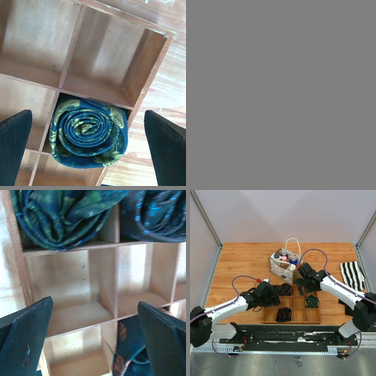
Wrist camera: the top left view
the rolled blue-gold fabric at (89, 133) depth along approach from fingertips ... 1 in
